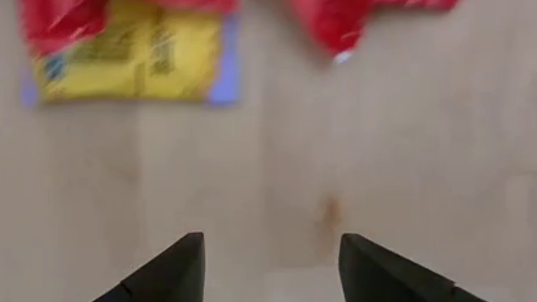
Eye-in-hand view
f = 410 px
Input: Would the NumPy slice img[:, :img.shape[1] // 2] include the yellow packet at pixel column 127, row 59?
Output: yes
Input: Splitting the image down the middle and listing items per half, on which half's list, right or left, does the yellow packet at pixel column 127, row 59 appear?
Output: left
